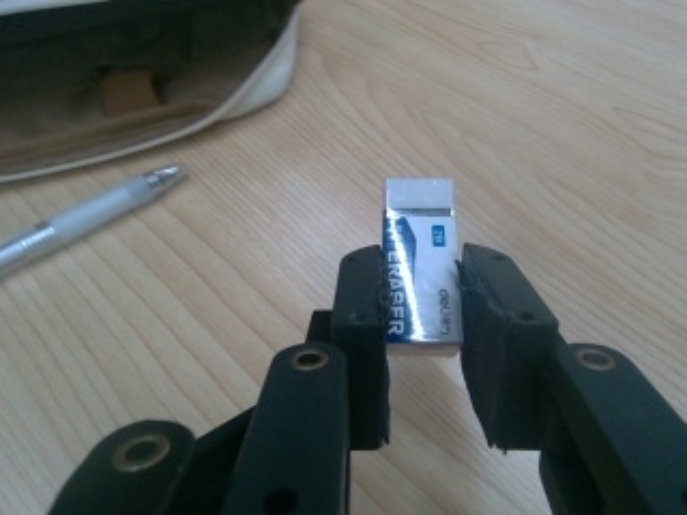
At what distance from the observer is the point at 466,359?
0.087 metres

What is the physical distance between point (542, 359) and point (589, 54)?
183 mm

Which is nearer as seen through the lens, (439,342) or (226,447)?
(226,447)

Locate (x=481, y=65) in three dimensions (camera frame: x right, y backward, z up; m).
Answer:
(0.063, -0.205, 0.087)

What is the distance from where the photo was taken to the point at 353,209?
0.585 ft

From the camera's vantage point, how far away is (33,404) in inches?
6.37

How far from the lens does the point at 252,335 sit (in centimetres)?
16.0

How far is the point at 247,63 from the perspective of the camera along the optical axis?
22.0 cm

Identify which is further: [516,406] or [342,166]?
[342,166]

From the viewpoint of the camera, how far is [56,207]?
0.205m

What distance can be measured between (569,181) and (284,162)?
0.113 m

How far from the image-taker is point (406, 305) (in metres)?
0.088

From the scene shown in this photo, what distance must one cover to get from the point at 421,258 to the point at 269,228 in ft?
0.331

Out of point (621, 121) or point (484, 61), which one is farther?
point (484, 61)

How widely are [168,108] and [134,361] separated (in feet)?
0.359

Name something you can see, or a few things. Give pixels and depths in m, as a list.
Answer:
- white eraser (421,215): 0.093 m

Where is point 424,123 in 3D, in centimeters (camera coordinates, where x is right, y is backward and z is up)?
(3.4, -19.3, 5.6)

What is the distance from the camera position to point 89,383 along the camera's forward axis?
0.162 m
